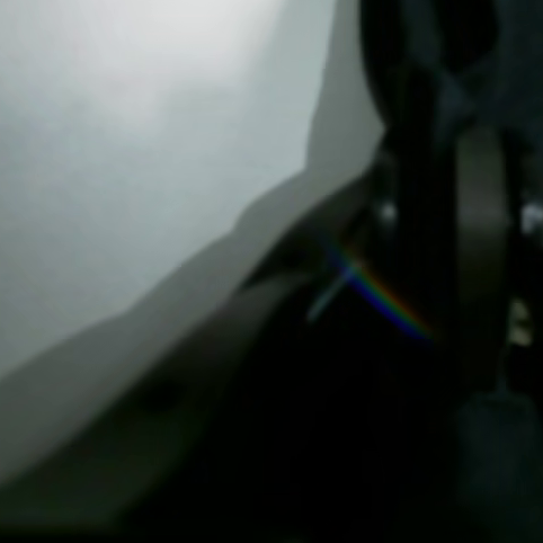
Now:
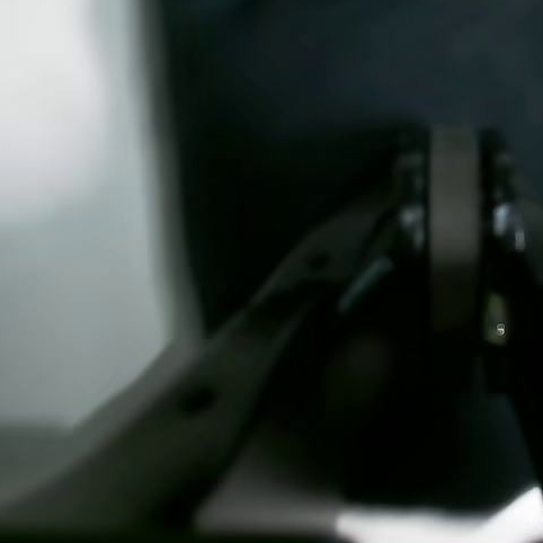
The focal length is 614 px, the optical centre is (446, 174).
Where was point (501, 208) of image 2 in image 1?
on the gripper
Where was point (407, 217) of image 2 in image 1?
on the gripper
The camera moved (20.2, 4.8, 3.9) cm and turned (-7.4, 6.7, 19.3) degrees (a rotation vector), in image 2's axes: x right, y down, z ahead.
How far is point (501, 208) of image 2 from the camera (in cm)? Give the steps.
In image 1: it moves with the camera, so can't triangulate
Depth by eye ≈ 9.6 cm
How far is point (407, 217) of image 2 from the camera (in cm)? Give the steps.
In image 1: it moves with the camera, so can't triangulate
Depth by eye ≈ 9.5 cm
